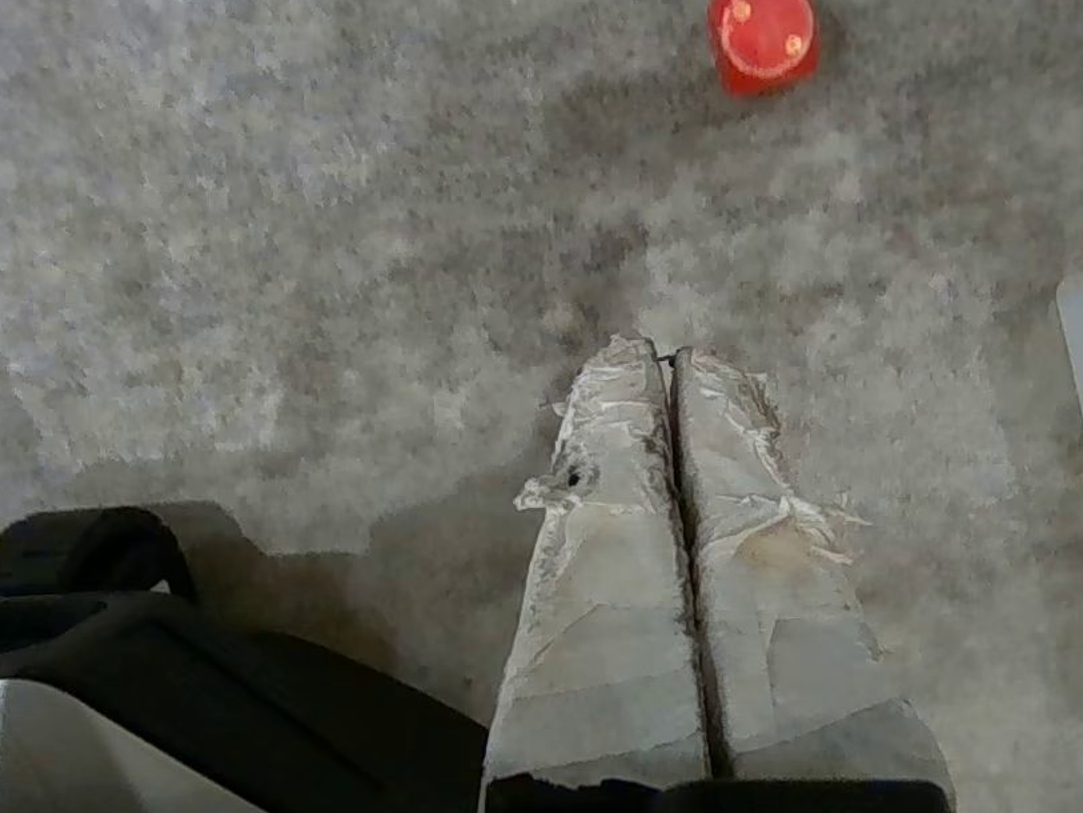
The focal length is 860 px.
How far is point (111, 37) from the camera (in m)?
0.496
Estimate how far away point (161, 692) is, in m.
0.322
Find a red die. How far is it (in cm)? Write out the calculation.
Location: (762, 24)
Edge pixels: (712, 47), (814, 21)
Apparent span = sqrt((814 - 712)^2 + (47 - 21)^2) = 105 px
True span ≈ 5.2 cm
Distance from the camera = focal length * true span / apparent span = 860 * 5.2 / 105 = 42.6 cm
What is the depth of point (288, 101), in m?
0.496
